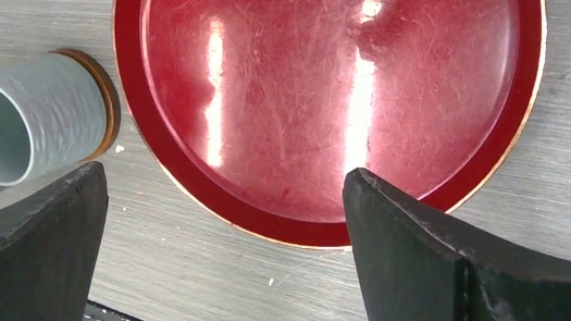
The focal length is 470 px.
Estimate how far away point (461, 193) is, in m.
0.31
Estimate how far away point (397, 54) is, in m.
0.32
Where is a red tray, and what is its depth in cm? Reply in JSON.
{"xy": [330, 22], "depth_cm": 33.4}
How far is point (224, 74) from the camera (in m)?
0.38
